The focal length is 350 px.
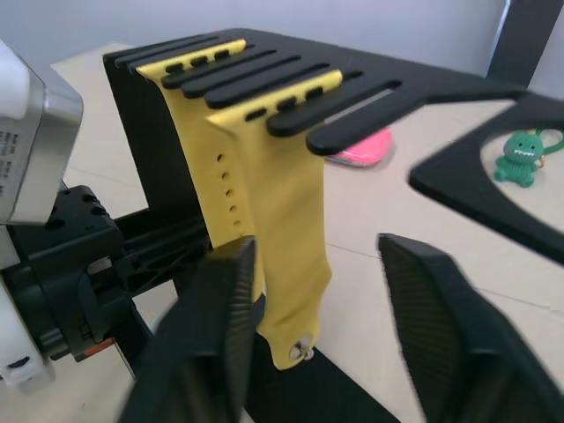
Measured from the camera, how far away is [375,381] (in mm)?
195

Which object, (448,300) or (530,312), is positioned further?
(530,312)

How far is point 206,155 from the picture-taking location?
3.74 inches

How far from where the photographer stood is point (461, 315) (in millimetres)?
62

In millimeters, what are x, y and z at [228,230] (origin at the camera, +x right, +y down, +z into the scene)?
(-18, 6, 114)

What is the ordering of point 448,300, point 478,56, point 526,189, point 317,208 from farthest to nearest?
1. point 478,56
2. point 526,189
3. point 317,208
4. point 448,300

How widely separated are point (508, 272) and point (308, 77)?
9.76 inches

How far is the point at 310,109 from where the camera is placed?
72 mm

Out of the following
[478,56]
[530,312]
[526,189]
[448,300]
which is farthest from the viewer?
[478,56]

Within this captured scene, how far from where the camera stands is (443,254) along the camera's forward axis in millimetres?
77

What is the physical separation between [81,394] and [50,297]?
12.3cm

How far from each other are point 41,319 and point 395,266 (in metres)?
0.104

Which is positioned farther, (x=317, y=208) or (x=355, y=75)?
(x=317, y=208)

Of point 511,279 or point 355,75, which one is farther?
point 511,279

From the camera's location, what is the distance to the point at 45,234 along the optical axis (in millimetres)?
105

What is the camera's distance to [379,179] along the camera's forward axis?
34.6 cm

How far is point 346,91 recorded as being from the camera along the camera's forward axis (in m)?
0.075

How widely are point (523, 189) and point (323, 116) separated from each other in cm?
34.2

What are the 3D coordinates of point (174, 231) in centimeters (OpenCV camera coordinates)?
(-4.4, 0.8, 13.9)

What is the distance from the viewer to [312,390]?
0.187 m

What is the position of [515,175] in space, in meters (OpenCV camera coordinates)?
(0.223, -0.034, 0.330)

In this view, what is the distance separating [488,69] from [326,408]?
0.680 meters

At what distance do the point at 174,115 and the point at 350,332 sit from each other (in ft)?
0.582
